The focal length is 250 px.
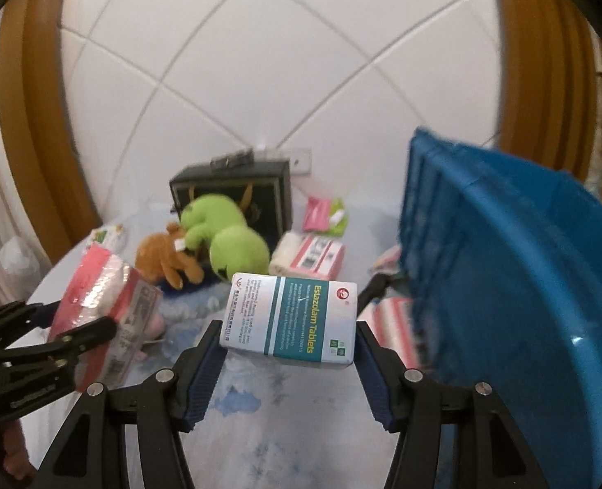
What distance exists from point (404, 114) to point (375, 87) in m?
0.110

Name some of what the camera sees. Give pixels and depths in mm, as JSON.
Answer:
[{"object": "brown plush", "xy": [167, 258], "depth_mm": 454}, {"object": "black box", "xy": [233, 188], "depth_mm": 525}, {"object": "green plush", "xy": [229, 233], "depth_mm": 437}, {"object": "blue crate", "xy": [500, 266], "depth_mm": 152}, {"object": "tablet box", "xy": [290, 319], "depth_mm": 103}]

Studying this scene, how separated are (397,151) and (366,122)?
0.407 ft

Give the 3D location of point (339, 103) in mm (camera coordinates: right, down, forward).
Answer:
(106, -376, 595)

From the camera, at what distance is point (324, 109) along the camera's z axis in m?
0.609

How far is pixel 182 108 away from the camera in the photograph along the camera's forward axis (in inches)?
23.77

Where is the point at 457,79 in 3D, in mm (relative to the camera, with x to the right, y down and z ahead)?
(447, -474, 500)

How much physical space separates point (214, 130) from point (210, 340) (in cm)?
69.7

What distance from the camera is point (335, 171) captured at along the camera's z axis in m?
0.709

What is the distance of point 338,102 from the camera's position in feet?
1.951

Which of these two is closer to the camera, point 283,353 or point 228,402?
point 283,353

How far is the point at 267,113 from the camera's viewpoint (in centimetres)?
62.0

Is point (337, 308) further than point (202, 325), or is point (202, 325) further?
point (202, 325)

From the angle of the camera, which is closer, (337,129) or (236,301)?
(236,301)

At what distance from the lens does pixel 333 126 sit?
634 millimetres

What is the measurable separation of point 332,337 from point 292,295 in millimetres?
25

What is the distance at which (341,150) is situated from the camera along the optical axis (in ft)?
2.202

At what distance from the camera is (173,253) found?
1.485 feet
